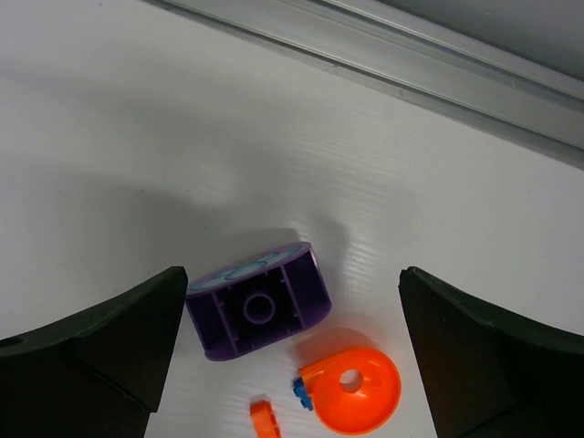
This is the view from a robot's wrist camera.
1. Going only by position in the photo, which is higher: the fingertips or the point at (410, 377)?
the fingertips
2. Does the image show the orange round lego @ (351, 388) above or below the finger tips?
below
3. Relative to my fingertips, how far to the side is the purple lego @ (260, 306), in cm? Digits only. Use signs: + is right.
-1.4
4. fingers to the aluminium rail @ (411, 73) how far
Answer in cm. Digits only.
12.9
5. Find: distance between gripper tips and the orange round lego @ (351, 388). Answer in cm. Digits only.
9.1
